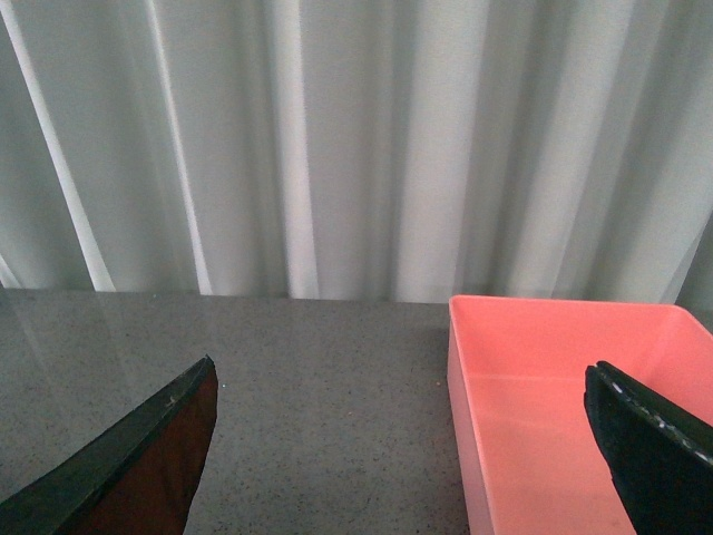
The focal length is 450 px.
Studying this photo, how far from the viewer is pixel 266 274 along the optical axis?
69.3 cm

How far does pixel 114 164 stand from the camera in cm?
58.5

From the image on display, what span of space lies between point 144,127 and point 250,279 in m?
0.253

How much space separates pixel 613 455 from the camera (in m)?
0.090

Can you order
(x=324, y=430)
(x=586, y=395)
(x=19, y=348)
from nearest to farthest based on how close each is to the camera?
(x=586, y=395) < (x=324, y=430) < (x=19, y=348)

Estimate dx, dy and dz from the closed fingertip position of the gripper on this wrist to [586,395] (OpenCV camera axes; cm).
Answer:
(4.5, 0.6, 0.1)

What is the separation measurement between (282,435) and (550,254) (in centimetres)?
41.6

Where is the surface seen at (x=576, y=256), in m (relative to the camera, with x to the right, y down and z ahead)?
(0.308, -0.023, 0.618)

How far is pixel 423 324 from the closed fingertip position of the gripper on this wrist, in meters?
0.509

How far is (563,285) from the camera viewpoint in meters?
0.633

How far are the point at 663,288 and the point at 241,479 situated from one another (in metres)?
0.591

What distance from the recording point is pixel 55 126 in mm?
528

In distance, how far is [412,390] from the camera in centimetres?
49.1

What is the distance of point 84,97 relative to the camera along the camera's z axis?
0.532 meters

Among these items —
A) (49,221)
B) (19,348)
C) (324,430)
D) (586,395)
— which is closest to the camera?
(586,395)

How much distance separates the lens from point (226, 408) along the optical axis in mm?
468

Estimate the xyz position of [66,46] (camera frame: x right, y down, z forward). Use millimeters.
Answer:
(-332, -259, 502)

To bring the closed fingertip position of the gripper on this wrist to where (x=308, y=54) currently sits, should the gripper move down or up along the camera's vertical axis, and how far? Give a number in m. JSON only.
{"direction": "up", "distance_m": 0.262}

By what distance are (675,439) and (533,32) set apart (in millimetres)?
540

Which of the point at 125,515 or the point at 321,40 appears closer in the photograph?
the point at 125,515

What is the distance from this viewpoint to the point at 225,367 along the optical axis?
1.719ft

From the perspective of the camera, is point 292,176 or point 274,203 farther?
point 274,203

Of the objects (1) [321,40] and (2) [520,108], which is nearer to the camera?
(1) [321,40]

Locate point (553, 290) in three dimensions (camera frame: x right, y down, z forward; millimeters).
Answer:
(278, 25, 625)

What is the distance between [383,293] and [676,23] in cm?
49.1

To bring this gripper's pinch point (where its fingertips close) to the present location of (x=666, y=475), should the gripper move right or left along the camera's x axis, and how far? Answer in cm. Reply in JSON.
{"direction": "right", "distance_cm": 4.6}

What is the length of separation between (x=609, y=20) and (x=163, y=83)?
1.595 feet
